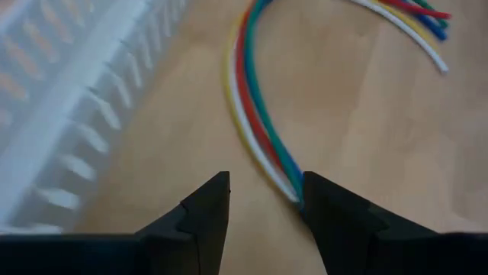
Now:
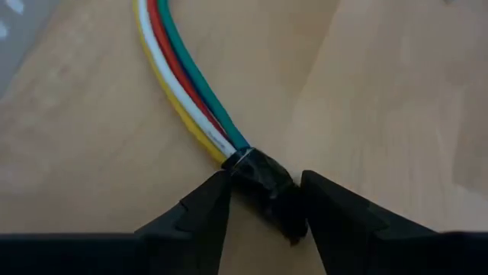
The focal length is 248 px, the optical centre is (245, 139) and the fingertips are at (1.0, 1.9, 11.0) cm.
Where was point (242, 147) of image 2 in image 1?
[299, 182]
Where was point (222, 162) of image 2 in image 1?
[293, 201]
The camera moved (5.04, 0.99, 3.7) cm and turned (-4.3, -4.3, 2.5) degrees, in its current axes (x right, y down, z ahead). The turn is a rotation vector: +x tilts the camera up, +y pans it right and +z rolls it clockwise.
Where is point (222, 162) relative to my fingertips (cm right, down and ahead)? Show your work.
In image 1: (293, 201)
Lens distortion: small
Corrected for the turn = (293, 201) rotated by (4.3, 4.3, -2.5) degrees = (314, 180)
Shift in x = 314 − 222 = 92 px
Pixels from centre = 314 − 245 = 69 px
Depth = (focal length × move right − pixels from centre × move ahead) / shift = (248 × 5.04 − 69 × 3.7) / 92 = (1249.92 − 255.3) / 92 = 994.62 / 92 = 10.8 cm
Right of the camera = (x − centre x) × depth / focal length = (222 − 245) × 10.8 / 248 = -1.0 cm
Down from the camera = (y − centre y) × depth / focal length = (162 − 139) × 10.8 / 248 = 1.0 cm
Offset = (right, down, depth) − fingertips = (-1.0, 1.0, 10.8) − (1.0, 1.9, 11.0) = (-2.0, -0.9, -0.2) cm
Between the fingers? maybe
